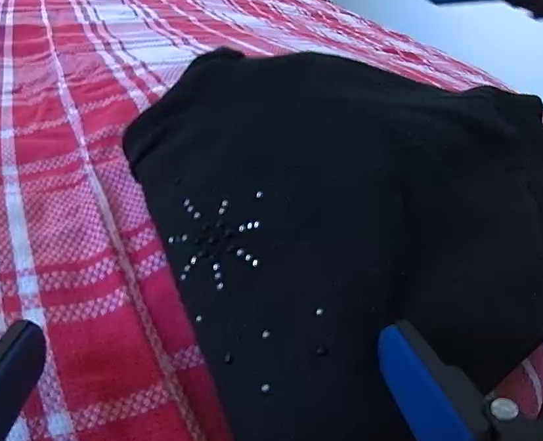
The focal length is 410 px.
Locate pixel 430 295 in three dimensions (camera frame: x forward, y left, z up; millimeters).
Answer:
(127, -54, -25)

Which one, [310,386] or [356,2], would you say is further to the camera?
[356,2]

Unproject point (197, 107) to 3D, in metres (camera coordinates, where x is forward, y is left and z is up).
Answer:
(0.157, 0.029, 0.046)

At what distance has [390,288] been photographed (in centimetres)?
12.2

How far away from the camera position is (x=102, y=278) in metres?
0.135

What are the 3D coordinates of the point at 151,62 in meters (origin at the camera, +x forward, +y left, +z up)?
(0.267, 0.085, 0.116)

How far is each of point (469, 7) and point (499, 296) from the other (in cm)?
179.0

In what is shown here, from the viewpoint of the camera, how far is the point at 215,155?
142 millimetres

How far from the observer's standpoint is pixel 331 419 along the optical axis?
3.95 inches

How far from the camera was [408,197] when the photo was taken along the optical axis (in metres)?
0.141

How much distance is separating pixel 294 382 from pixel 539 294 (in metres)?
0.110

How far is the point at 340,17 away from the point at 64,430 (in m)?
0.847

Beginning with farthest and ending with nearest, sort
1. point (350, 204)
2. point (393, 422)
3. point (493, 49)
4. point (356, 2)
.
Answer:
point (356, 2), point (493, 49), point (350, 204), point (393, 422)

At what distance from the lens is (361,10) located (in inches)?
73.32

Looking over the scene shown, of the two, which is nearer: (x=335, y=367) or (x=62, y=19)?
(x=335, y=367)

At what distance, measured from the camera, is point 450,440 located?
0.068 m

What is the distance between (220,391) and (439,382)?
61 millimetres

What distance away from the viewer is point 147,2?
0.448m

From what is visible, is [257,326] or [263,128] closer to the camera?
[257,326]

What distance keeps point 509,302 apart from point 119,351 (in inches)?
5.56

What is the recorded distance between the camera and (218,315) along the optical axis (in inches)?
4.59

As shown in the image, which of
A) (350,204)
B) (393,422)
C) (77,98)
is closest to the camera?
(393,422)

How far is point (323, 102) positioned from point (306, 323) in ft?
0.294
